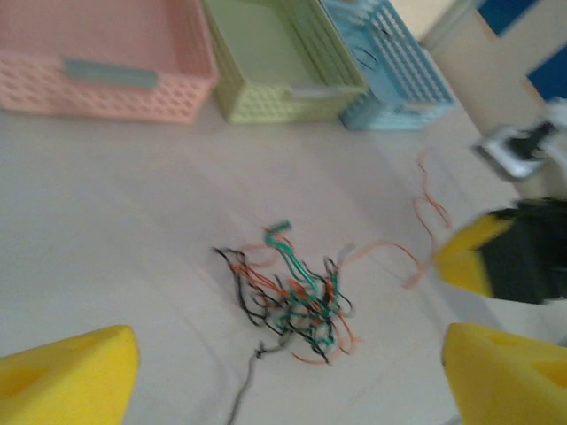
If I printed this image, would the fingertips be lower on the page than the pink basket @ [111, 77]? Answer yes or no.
Yes
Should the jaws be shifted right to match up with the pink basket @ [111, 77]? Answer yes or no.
No
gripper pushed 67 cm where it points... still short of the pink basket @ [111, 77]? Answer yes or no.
No
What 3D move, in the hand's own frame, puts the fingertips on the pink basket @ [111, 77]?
16.3 cm left, 4.6 cm up, 27.0 cm forward
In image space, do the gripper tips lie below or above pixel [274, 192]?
Below
